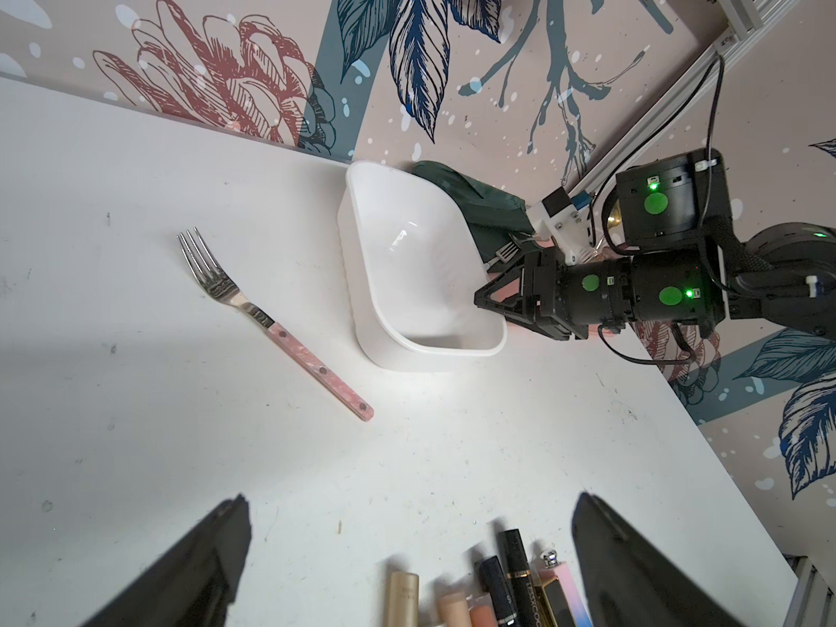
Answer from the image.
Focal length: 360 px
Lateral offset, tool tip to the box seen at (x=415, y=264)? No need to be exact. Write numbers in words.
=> Right by five millimetres.
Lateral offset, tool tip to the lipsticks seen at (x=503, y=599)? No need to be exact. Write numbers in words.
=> Right by seventy-one millimetres.
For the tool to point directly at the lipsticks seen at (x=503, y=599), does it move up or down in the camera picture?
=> Down.
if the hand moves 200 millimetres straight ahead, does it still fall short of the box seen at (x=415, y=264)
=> Yes.
